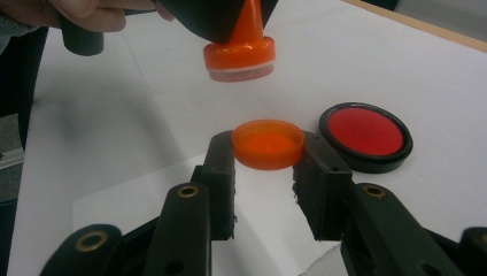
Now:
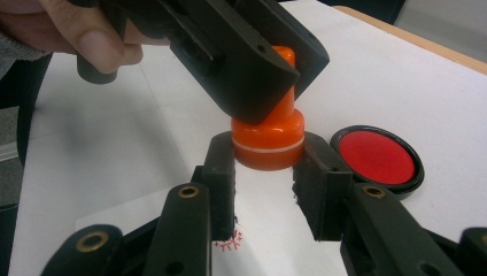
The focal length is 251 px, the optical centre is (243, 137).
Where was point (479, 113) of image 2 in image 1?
[471, 87]
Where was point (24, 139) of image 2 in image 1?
[24, 132]
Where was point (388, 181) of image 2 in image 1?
[377, 152]
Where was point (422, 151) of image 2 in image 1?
[411, 124]
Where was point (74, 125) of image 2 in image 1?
[70, 116]
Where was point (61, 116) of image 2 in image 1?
[58, 108]
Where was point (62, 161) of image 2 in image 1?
[60, 149]
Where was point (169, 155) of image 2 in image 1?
[162, 139]
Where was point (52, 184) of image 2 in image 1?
[50, 170]
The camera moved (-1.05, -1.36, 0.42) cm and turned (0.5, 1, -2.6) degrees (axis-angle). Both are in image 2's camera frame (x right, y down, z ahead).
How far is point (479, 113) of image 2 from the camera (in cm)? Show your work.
Same point in image 1: (471, 87)
Lens distortion: small
Corrected for the turn = (471, 87) rotated by (-0.5, -1, 2.6) degrees = (465, 100)
Disparity in x = 465 - 479 = -14 px
Pixels from centre = 465 - 243 = 222 px
Depth = (focal length × move right - pixels from centre × move ahead) / disparity = (251 × (-1.05) - 222 × 0.42) / (-14) = (-263.55 - 93.24) / (-14) = -356.79 / (-14) = 25.5 cm
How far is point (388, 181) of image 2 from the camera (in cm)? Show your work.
Same point in image 1: (377, 152)
Lens distortion: small
Corrected for the turn = (377, 152) rotated by (-0.5, -1, 2.6) degrees = (371, 160)
Disparity in y = 160 - 181 = -21 px
Pixels from centre = 160 - 137 = 23 px
Depth = (focal length × move down - pixels from centre × move ahead) / disparity = (251 × (-1.36) - 23 × 0.42) / (-21) = (-341.36 - 9.66) / (-21) = -351.02 / (-21) = 16.7 cm
